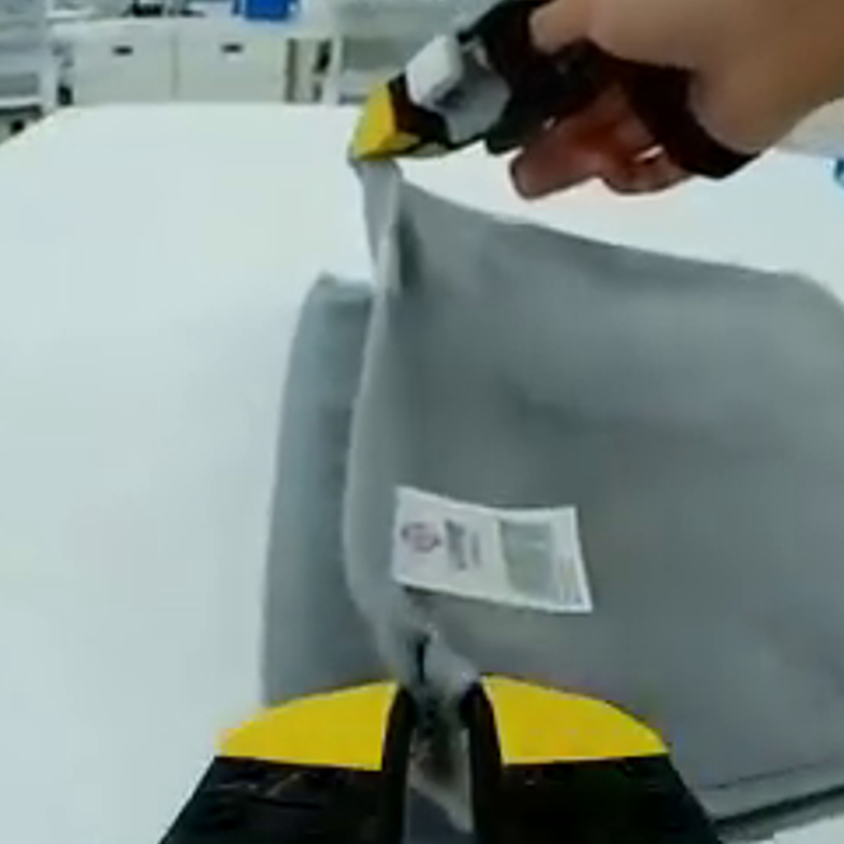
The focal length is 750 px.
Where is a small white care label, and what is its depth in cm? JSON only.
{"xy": [467, 548], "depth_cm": 23.1}
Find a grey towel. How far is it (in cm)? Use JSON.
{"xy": [831, 590], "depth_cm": 23.6}
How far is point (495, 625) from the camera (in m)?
0.203
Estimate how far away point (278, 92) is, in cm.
248.6
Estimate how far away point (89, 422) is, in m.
0.281
